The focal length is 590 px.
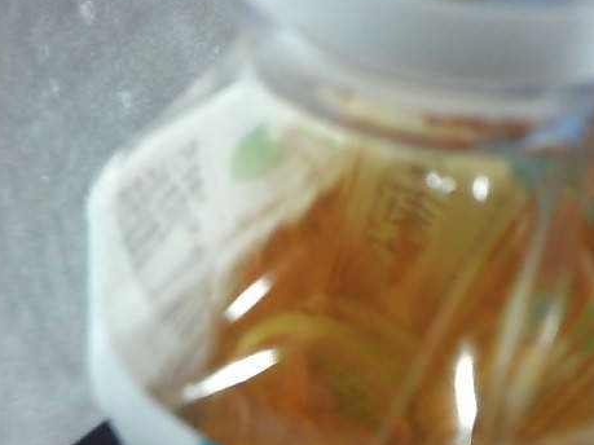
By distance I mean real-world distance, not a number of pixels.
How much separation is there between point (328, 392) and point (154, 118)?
0.274 meters

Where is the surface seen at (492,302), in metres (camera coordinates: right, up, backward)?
(0.061, -0.025, -0.179)

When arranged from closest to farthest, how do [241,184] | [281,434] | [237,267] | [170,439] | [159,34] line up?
[170,439], [281,434], [237,267], [241,184], [159,34]

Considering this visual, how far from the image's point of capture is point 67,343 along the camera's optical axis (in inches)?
17.96

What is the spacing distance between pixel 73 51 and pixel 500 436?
0.420 metres

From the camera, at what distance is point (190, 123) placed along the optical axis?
0.245 metres

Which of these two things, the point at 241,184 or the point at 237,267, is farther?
the point at 241,184

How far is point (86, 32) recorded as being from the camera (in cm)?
41.7

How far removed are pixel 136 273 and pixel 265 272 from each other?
42 millimetres

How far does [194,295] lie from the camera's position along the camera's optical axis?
0.613 feet

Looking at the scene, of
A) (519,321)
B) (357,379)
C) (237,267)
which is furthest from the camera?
(237,267)

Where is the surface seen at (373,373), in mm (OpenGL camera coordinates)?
(20, -40, -154)

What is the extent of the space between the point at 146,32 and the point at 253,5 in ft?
0.465

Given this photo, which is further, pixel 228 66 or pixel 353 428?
pixel 228 66

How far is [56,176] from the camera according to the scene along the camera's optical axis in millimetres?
454

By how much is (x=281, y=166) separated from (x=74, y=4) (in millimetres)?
280

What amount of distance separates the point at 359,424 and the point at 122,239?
0.114m

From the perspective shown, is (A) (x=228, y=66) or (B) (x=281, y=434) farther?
(A) (x=228, y=66)

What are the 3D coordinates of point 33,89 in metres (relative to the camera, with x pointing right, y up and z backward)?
(-0.203, 0.102, -0.470)

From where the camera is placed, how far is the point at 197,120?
24.6 cm

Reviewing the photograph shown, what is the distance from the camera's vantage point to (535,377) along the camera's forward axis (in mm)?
164

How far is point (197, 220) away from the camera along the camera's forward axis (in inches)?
8.26

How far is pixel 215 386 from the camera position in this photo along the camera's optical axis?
16.9cm
